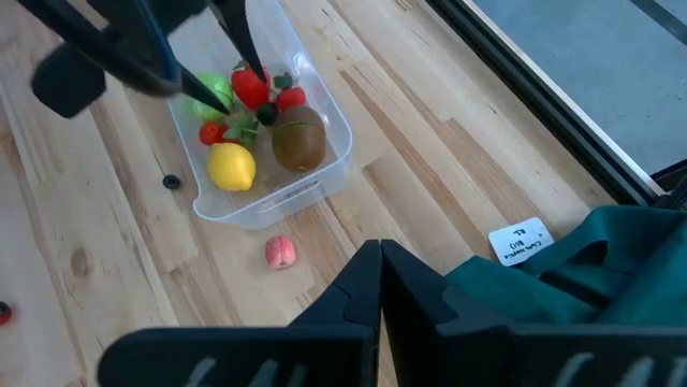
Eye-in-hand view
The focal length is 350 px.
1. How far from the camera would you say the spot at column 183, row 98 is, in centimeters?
Roughly 41 cm.
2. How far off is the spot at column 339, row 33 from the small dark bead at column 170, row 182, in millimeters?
Roughly 267 mm.
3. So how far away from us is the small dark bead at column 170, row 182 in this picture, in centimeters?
Roughly 38 cm.
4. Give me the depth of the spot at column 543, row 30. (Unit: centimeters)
Roughly 145 cm.
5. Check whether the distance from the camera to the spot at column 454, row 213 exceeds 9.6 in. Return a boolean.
True
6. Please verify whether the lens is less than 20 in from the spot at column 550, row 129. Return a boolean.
True
